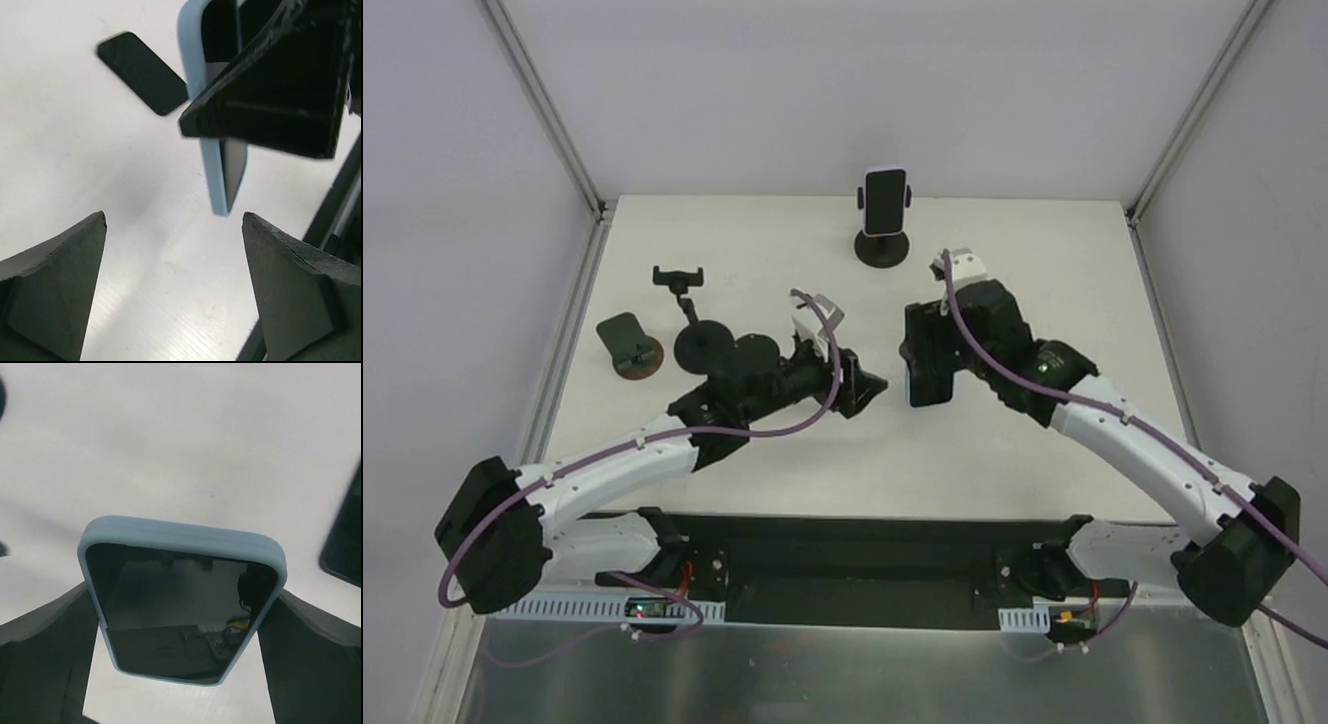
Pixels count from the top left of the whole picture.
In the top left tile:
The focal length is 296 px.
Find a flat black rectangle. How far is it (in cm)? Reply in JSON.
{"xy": [141, 73], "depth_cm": 44.1}
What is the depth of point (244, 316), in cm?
34.3
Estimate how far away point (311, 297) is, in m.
0.07
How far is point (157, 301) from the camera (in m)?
0.32
